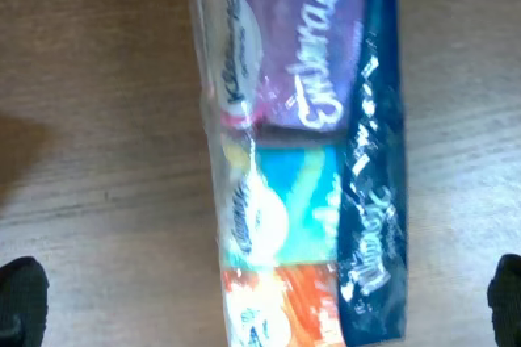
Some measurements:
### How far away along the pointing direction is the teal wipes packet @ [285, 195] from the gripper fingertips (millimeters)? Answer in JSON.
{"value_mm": 38}

